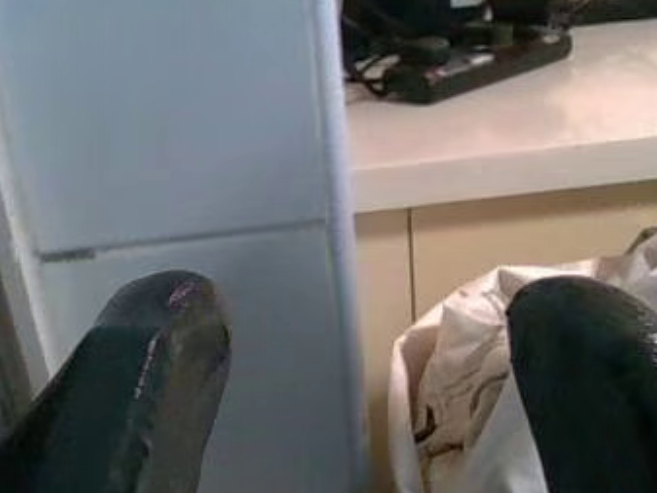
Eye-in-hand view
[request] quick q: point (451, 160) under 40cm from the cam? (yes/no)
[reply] No
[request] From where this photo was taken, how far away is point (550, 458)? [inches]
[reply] 3.7in.
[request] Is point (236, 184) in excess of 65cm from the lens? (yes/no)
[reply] No
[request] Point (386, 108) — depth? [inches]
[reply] Point (386, 108) sits about 30.3in away.
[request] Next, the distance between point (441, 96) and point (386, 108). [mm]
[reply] 54mm
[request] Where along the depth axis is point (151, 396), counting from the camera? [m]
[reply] Maybe 0.070m.
